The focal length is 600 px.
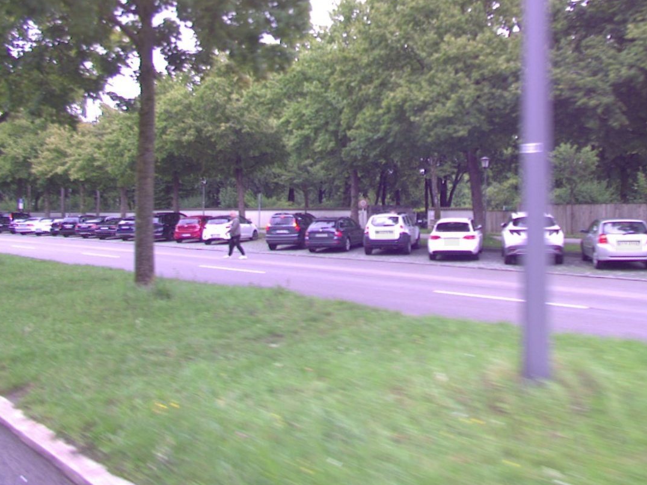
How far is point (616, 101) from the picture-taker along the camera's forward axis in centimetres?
1726

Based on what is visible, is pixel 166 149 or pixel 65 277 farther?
pixel 166 149

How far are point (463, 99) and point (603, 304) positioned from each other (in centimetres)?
1240

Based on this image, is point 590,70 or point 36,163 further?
point 36,163

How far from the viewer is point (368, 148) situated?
1013 inches

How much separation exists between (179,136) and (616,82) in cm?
2505

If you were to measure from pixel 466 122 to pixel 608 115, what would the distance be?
4671 millimetres

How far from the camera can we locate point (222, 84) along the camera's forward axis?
116 feet

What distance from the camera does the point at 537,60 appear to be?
384 cm

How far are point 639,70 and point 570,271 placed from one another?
6282 mm

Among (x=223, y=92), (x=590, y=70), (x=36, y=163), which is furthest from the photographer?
(x=36, y=163)

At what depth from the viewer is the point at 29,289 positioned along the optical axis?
11240 millimetres

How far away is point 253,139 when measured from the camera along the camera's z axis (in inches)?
1389

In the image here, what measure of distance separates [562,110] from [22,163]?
179ft

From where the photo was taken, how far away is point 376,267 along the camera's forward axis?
18.5m

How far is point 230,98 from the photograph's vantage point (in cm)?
3442

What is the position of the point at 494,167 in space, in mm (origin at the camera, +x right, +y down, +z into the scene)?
(11939, -5005, 40360)

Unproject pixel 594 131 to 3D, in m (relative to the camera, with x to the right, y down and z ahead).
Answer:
(8.86, -3.51, 18.48)

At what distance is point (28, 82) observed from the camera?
1310cm

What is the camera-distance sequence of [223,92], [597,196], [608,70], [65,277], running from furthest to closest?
1. [223,92]
2. [597,196]
3. [608,70]
4. [65,277]

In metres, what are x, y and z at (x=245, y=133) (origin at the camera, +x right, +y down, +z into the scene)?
(-4.30, -6.02, 34.75)

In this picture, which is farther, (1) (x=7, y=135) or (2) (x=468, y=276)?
(1) (x=7, y=135)

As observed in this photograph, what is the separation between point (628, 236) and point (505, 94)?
6131 millimetres
